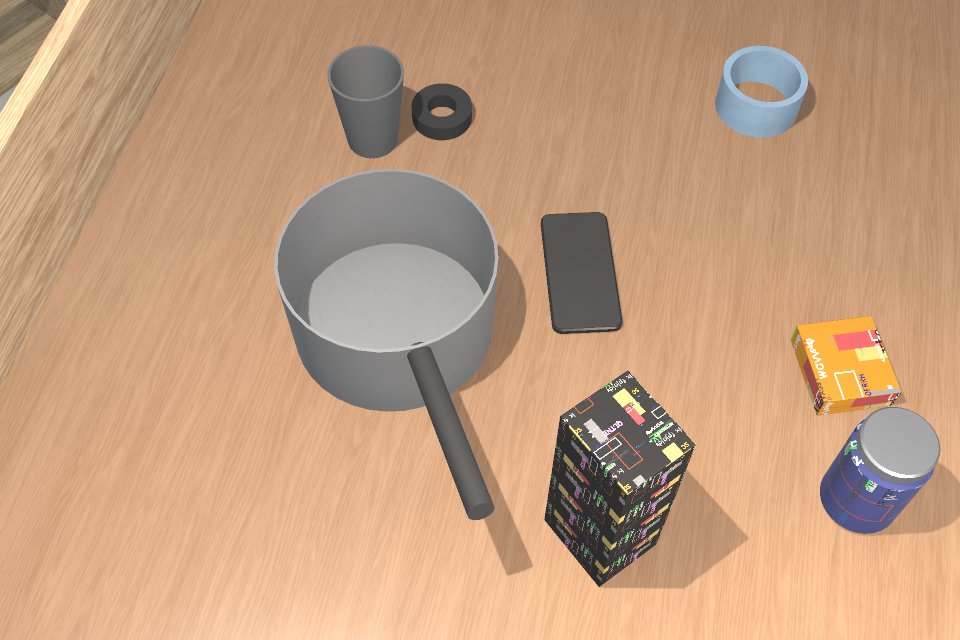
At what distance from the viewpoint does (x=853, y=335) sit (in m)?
1.067

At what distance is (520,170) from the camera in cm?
120.5

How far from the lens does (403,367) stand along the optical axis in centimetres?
97.8

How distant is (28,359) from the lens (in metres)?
1.077

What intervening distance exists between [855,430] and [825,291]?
0.762ft

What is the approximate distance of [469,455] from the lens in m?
0.880

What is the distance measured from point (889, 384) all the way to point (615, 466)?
14.62 inches

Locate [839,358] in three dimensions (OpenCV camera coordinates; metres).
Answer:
(0.337, 0.036, 1.053)

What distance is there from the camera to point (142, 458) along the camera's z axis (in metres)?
1.023

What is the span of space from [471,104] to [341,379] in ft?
1.243

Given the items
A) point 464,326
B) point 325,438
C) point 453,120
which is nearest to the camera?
point 464,326

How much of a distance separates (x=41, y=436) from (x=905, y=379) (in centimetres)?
81.3

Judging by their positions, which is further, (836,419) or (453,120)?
(453,120)

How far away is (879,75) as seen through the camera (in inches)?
50.56

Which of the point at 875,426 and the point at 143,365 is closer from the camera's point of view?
the point at 875,426

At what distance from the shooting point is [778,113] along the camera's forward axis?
1202 mm

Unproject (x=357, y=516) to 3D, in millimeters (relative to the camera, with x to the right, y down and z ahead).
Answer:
(-109, 174, 995)
